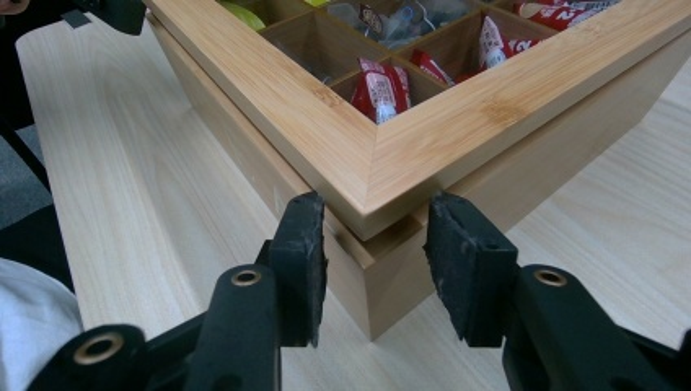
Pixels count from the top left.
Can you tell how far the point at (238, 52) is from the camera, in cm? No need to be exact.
14 centimeters

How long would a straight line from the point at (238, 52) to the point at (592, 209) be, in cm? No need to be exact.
20 centimeters

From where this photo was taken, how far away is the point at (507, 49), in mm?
164 millimeters

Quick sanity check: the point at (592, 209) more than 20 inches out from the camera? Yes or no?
no

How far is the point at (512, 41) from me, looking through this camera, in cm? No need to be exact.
18 centimeters

